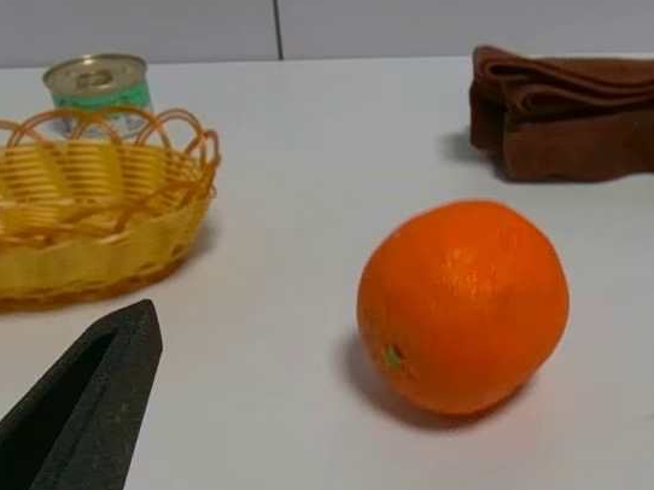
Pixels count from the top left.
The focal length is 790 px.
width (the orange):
7.7 centimeters
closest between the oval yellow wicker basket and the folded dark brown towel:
the oval yellow wicker basket
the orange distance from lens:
25.5 centimeters
